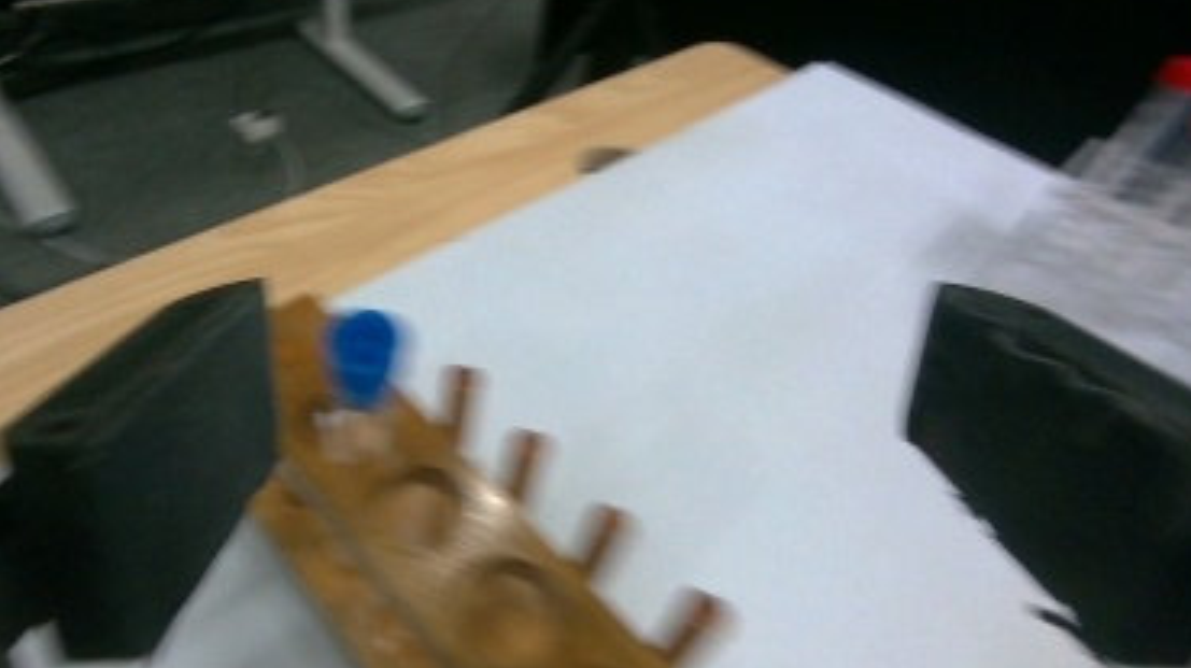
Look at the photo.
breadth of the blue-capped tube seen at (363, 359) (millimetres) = 13
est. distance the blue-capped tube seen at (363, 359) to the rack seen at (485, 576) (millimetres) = 54
